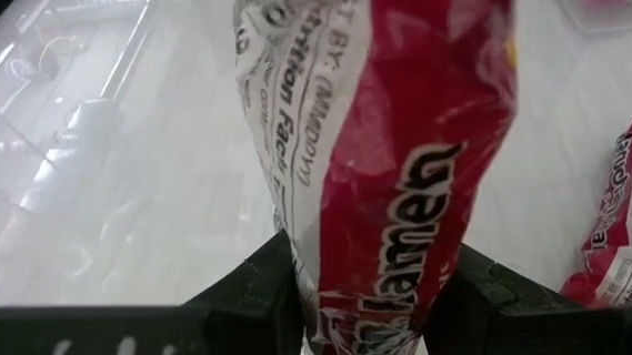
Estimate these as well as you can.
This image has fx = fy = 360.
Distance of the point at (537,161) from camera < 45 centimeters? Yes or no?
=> Yes.
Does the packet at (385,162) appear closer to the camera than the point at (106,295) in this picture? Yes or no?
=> Yes.
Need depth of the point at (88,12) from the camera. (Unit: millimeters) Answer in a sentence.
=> The camera sees the point at (88,12) at a depth of 403 millimeters.
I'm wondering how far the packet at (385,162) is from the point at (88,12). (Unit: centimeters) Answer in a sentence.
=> The real-world distance between the point at (88,12) and the packet at (385,162) is approximately 47.6 centimeters.
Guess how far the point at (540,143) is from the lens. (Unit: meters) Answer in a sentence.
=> In camera coordinates, the point at (540,143) has a depth of 0.206 meters.
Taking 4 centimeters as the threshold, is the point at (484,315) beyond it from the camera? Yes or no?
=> Yes.
